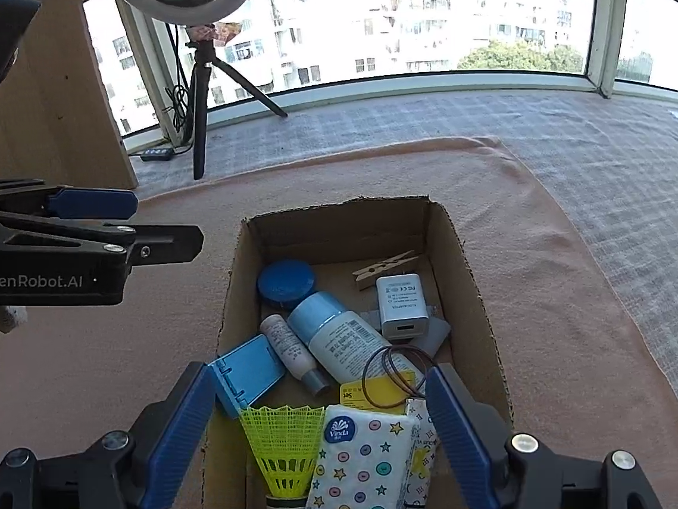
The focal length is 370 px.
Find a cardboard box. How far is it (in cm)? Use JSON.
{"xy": [341, 238], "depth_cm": 32.8}
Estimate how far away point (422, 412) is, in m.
0.206
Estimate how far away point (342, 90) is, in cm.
59.1
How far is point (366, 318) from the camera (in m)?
0.297
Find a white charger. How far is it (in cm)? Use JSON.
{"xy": [404, 314], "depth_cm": 26.0}
